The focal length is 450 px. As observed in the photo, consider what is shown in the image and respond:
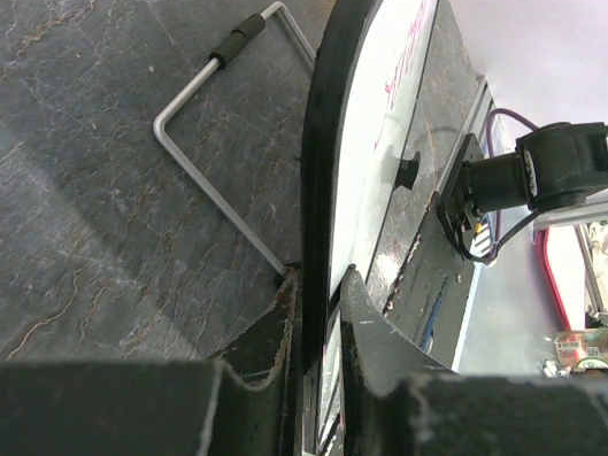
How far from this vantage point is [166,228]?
204mm

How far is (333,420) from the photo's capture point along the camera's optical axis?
0.272m

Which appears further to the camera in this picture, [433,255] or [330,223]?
[433,255]

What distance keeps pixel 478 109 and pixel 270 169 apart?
52.1 centimetres

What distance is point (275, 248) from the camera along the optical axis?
0.844 ft

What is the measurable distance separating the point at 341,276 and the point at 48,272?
10.7cm

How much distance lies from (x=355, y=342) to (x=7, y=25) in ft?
0.555

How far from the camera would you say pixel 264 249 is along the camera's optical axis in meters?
0.249

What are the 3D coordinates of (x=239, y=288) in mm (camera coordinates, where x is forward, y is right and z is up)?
(231, -32, -31)

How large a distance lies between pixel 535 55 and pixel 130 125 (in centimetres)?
68.7

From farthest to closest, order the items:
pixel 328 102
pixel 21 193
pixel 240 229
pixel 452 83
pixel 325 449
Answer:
1. pixel 452 83
2. pixel 325 449
3. pixel 240 229
4. pixel 21 193
5. pixel 328 102

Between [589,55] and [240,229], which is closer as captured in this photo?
[240,229]

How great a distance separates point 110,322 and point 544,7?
721mm

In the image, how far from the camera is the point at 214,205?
228mm

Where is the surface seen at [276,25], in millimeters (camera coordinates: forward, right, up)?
(295, -18, 133)

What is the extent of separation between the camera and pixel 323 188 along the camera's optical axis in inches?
3.34

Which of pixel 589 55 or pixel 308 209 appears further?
pixel 589 55

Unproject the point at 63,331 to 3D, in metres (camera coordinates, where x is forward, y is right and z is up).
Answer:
(0.164, -0.085, -0.037)

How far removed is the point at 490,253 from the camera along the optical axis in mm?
532

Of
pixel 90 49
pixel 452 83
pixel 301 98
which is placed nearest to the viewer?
pixel 90 49

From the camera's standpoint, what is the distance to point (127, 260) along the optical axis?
186 mm

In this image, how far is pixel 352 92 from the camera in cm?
8.4

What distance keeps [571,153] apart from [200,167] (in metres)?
0.376
